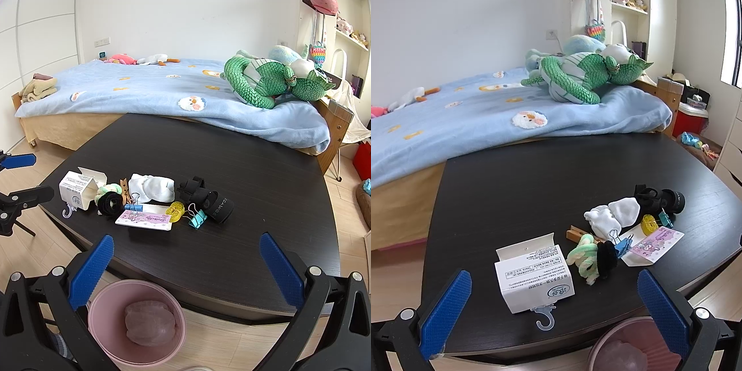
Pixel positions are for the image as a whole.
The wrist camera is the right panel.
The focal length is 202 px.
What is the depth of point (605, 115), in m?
0.462
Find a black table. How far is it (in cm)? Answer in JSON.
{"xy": [519, 176], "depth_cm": 34.4}
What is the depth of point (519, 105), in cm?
58.7
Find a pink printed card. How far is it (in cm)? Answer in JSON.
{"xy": [654, 244], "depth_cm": 20.2}
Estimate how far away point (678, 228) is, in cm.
25.6
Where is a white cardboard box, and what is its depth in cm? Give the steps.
Pixel: (534, 276)
Edge pixels: (498, 284), (566, 264)
Size in the image = √((566 − 498)² + (284 − 264)²) = 71 px
Actual size ≈ 6.5 cm
Depth = focal length × actual size ÷ size in the image = 202 × 6.5 ÷ 71 = 18.5 cm
